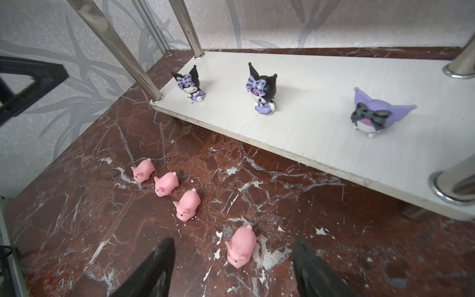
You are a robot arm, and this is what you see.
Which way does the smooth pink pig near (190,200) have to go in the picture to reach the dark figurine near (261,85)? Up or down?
up
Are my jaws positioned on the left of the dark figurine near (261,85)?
yes
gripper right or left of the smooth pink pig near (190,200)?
right
